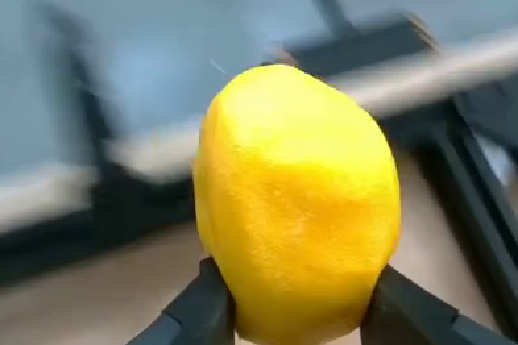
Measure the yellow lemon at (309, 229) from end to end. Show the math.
Real size ≈ 6.1 cm
Endpoints: (247, 72), (349, 330)
Apparent size = √((349 − 247)² + (330 − 72)²) = 277 px
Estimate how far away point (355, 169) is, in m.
0.088
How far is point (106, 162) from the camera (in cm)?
15.7
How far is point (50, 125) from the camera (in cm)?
19.6
